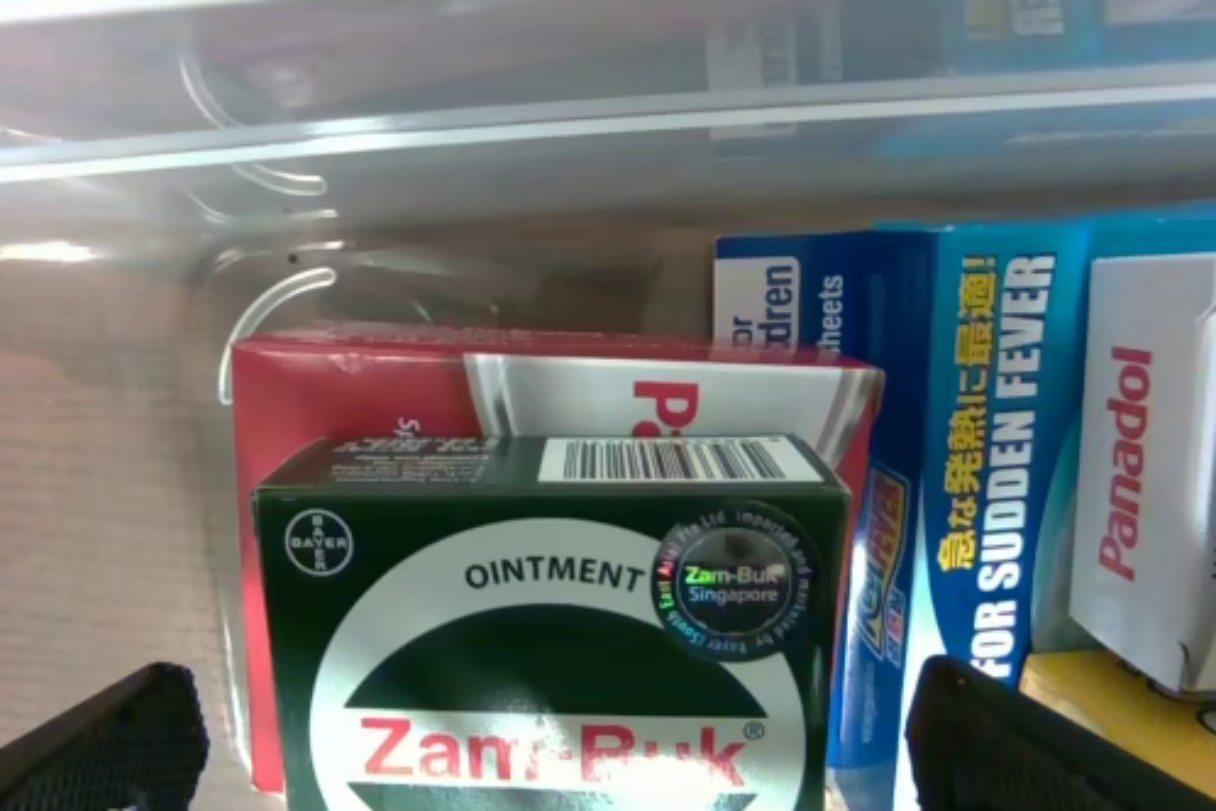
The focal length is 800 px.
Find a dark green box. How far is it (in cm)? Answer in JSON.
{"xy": [555, 594], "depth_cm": 8.4}
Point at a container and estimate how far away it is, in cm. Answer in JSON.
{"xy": [98, 174], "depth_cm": 13.9}
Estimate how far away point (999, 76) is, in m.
0.130
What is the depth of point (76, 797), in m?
0.073
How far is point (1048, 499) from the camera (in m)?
0.109
